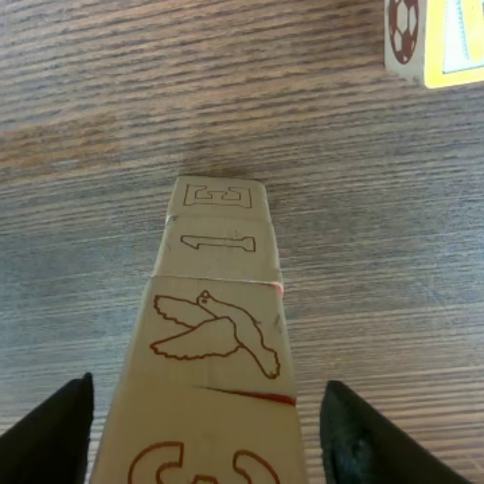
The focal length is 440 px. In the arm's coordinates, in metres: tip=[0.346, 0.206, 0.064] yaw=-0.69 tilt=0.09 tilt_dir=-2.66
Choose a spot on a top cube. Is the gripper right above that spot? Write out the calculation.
Top cube: at (206, 196)
Spot straight below the gripper: (214, 236)
Error right in the image ≈ -0.002 m
Error up in the image ≈ 0.023 m
Image right, in the arm's axes = (cos(yaw), sin(yaw)) = (cos(-0.69), sin(-0.69)) = (0.771, -0.637)
Image up, in the arm's axes = (-sin(yaw), cos(yaw)) = (0.637, 0.771)
Move = error right · image right + error up · image up = -0.002 · (0.771, -0.637) + 0.023 · (0.637, 0.771) = (0.013, 0.019) m
New position = tip + move = (0.346, 0.206) + (0.013, 0.019) = (0.359, 0.225) m
Distance to move = √(0.013² + 0.019²) = 0.023 m
Lined up (within 0.02 m)? 0.023 ≥ 0.02, so no
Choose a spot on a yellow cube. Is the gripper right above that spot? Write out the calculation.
Yellow cube: at (457, 41)
Spot straight below the gripper: (214, 236)
Error right in the image ≈ 0.055 m
Error up in the image ≈ 0.069 m
Image right, in the arm's axes = (cos(yaw), sin(yaw)) = (cos(-0.69), sin(-0.69)) = (0.771, -0.637)
Image up, in the arm's axes = (-sin(yaw), cos(yaw)) = (0.637, 0.771)
Move = error right · image right + error up · image up = 0.055 · (0.771, -0.637) + 0.069 · (0.637, 0.771) = (0.086, 0.018) m
New position = tip + move = (0.346, 0.206) + (0.086, 0.018) = (0.432, 0.224) m
Distance to move = √(0.086² + 0.018²) = 0.088 m
Lined up (within 0.02 m)? 0.088 ≥ 0.02, so no
